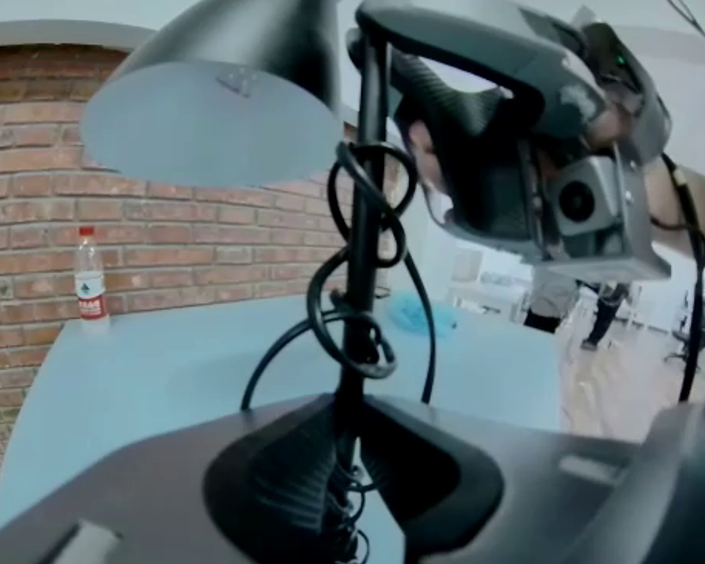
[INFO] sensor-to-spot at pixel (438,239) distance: 117 cm
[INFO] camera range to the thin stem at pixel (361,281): 10 cm
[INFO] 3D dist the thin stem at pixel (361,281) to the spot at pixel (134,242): 64 cm
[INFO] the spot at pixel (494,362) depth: 48 cm
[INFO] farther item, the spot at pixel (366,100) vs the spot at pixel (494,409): the spot at pixel (494,409)
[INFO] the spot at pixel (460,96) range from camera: 9 cm
